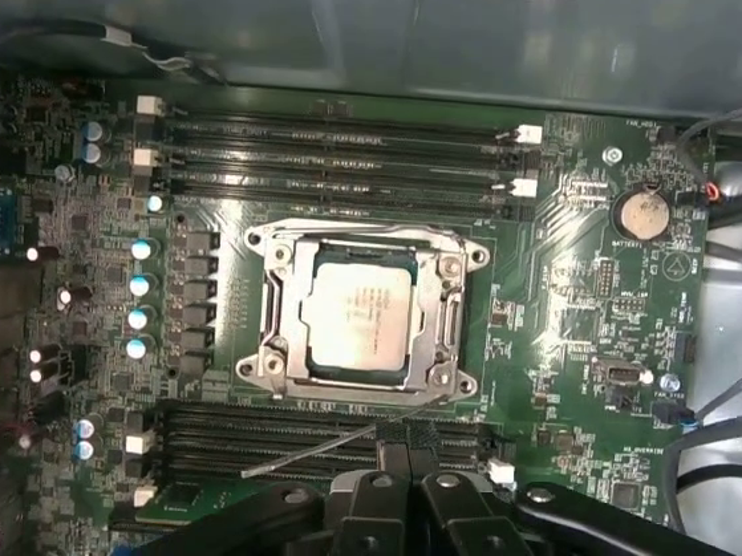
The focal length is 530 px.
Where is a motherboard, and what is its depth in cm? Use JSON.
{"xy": [279, 270], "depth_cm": 22.3}
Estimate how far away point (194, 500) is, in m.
0.215
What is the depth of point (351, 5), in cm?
13.5
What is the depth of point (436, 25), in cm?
14.3
